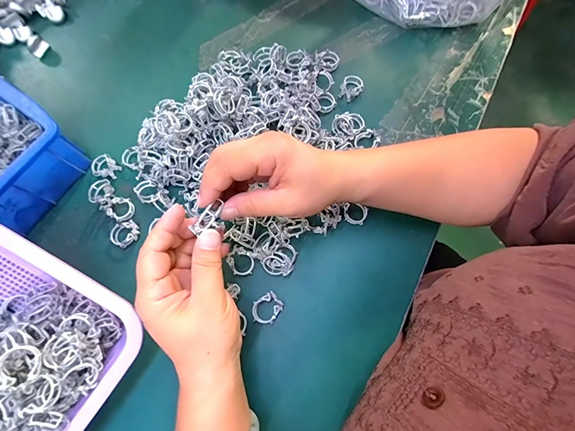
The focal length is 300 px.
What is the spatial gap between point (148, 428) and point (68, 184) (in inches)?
10.82

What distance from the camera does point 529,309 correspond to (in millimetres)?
182

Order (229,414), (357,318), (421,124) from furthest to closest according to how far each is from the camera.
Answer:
1. (421,124)
2. (357,318)
3. (229,414)

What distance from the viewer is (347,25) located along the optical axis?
0.398 m

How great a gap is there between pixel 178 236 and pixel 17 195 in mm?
205

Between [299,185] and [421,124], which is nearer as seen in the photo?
[299,185]

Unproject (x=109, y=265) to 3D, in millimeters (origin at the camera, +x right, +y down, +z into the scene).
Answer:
(-193, 55, 320)

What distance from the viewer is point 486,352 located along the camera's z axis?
182mm

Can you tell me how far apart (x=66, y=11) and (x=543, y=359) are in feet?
2.168

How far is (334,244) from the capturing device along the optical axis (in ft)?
1.027

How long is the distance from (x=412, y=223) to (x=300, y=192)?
0.500ft

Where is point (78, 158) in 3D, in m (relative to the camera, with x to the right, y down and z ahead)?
(-0.242, -0.066, 0.341)

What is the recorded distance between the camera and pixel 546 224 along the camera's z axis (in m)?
0.237

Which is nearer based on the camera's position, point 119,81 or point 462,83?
point 462,83

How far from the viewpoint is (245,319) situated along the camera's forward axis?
0.292 m

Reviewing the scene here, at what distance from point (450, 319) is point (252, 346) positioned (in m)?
0.178

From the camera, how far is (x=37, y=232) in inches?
13.23

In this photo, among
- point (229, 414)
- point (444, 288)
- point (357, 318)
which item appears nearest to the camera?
point (229, 414)

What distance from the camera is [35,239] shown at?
33.2 cm

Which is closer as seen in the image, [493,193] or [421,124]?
[493,193]

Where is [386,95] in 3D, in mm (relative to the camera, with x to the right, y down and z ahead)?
(122, -148, 365)

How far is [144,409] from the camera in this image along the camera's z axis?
0.283 meters

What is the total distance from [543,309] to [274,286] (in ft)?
0.686
